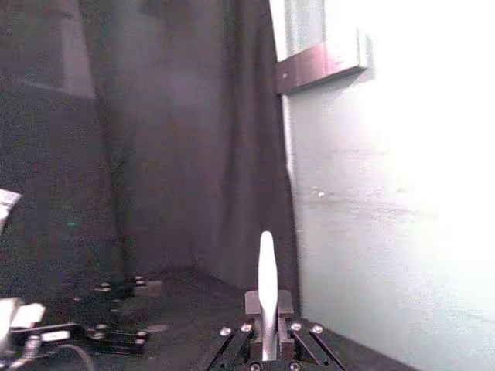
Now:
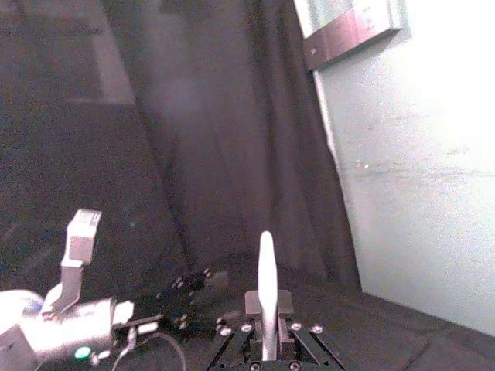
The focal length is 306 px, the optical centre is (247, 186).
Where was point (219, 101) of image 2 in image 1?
[184, 107]
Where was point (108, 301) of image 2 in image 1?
[12, 301]
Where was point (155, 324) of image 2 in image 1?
[65, 332]
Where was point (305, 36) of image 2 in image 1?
[279, 60]
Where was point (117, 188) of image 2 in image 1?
[57, 179]
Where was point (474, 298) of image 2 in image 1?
[406, 334]
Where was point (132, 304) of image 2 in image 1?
[43, 307]
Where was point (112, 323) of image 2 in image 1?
[10, 327]
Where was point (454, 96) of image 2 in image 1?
[406, 137]
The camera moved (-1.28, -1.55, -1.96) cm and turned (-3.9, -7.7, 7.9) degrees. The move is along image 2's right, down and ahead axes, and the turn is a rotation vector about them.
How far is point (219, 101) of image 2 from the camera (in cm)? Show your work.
Same point in image 1: (184, 107)
Lens distortion: small
Corrected for the turn = (184, 107) rotated by (3.9, 7.7, -7.9) degrees = (213, 93)
Parallax in y = 93 − 101 = -8 px, too small to triangulate
Estimated depth ≈ 84.1 cm
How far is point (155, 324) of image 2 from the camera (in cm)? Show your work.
Same point in image 1: (65, 332)
Lens distortion: small
Corrected for the turn = (65, 332) rotated by (3.9, 7.7, -7.9) degrees = (139, 318)
Parallax in x = 139 − 155 = -16 px
Pixels from centre = 139 − 247 = -108 px
Depth = (focal length × move right − pixels from centre × move ahead) ÷ parallax = (306 × (-1.28) − (-108) × (-1.96)) ÷ (-16) = (-391.68 − 211.68) ÷ (-16) = -603.36 ÷ (-16) = 37.7 cm
